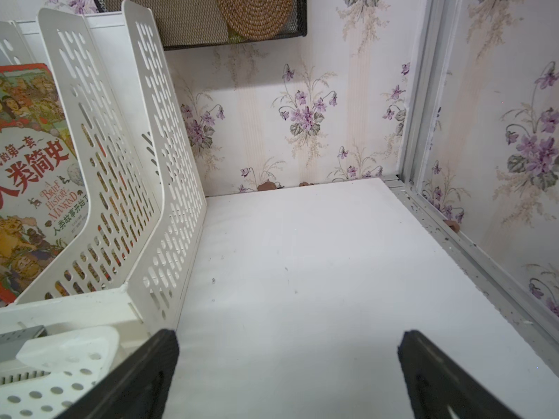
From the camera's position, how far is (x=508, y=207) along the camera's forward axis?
1.058 ft

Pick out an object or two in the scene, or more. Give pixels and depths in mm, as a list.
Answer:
- white file organizer (149, 181): 397 mm
- white perforated basket (54, 380): 168 mm

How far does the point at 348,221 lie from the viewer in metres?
0.361

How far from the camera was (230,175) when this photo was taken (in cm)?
50.7

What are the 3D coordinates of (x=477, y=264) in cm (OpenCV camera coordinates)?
(25.2, 6.5, 29.4)

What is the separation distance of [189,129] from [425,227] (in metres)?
0.443

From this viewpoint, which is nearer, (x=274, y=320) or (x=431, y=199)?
(x=274, y=320)

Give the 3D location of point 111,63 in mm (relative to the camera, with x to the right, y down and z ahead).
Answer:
(-223, -181, 315)

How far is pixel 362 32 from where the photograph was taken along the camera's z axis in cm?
40.3

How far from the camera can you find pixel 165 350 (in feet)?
0.313

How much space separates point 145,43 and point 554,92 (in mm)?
469

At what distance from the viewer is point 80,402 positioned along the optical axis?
0.064m

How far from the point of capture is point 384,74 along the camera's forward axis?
43.9 centimetres

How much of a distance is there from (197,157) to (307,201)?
0.804 ft

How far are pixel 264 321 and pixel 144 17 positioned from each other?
346mm

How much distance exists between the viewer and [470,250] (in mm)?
318

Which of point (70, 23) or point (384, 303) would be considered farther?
point (70, 23)
